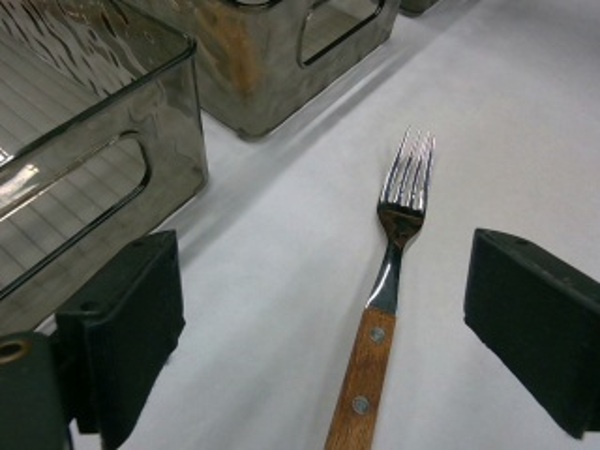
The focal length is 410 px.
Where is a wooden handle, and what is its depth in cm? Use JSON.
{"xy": [351, 430], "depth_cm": 14.0}
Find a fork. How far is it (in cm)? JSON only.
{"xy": [407, 184], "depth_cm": 21.6}
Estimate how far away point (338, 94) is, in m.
0.253
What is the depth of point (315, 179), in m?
0.214
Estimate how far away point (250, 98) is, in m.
0.201
